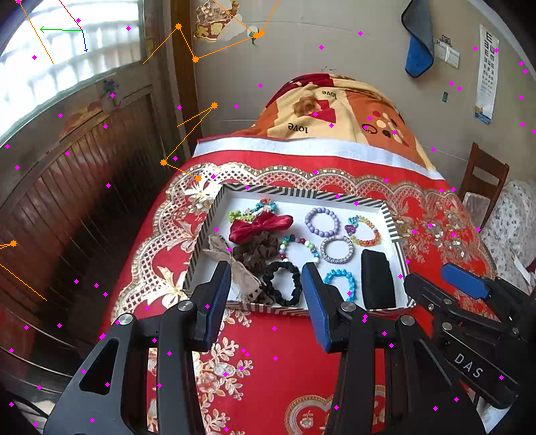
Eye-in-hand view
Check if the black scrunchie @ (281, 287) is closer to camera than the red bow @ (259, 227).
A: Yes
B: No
A
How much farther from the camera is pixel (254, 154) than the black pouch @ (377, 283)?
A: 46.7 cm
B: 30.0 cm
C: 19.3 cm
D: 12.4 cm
C
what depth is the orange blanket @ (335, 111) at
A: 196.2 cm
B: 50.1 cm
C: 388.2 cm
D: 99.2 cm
B
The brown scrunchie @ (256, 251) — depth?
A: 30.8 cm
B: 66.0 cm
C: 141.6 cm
A
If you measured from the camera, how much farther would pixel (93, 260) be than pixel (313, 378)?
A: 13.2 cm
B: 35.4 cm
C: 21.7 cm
A
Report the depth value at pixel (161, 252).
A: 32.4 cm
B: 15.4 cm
A
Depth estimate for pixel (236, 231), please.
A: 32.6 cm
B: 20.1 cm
A
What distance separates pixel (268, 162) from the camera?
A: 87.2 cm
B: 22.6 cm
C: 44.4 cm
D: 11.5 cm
C
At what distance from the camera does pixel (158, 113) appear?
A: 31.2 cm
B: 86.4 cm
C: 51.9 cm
C
